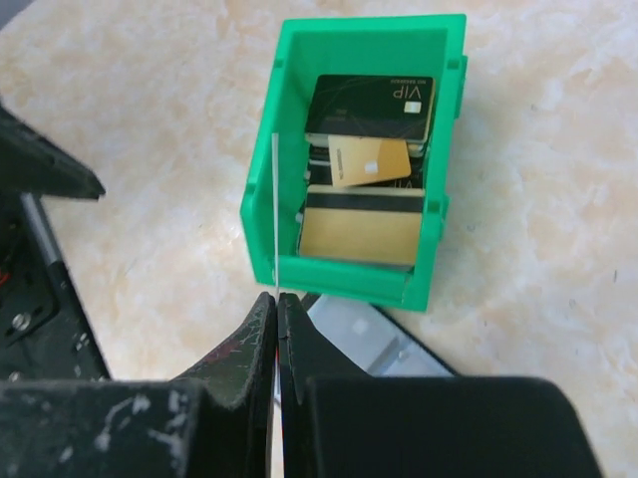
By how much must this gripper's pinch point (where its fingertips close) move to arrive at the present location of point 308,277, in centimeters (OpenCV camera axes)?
(0.6, 0.5, 14.5)

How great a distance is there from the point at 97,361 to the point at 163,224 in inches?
5.24

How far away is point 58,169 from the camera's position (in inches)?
6.20

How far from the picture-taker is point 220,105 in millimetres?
387

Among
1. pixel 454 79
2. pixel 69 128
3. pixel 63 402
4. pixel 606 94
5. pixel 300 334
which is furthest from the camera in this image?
pixel 69 128

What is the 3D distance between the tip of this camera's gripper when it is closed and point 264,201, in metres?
0.142

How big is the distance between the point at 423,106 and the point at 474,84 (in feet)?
0.187

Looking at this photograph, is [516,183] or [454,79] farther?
[516,183]

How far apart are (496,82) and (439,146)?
12.2 cm

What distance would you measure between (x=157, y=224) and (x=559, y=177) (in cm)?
32.0

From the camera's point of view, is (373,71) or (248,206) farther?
(373,71)

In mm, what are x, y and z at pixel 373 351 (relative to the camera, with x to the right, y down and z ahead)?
(37, 78, 300)

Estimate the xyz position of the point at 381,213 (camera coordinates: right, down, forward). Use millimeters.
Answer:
(44, -18, 313)

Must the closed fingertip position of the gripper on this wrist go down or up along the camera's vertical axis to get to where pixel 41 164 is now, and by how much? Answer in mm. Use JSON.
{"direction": "up", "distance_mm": 50}

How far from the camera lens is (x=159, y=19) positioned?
1.405ft

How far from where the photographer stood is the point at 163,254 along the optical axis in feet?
1.210

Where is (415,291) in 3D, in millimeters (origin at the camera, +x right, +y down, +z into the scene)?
(59, 32, 271)

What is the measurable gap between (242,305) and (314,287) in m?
0.076

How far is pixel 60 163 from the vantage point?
0.513ft

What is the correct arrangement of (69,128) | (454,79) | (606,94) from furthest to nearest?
(69,128)
(606,94)
(454,79)

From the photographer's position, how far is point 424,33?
0.273 meters

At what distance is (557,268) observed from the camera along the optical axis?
0.295m

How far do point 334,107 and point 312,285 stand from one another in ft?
0.440

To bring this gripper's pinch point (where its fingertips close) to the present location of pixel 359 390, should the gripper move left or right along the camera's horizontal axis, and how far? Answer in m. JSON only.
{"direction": "right", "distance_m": 0.016}

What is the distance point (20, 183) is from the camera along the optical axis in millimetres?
170

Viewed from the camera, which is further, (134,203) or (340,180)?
(134,203)

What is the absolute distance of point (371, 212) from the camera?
31.5 cm
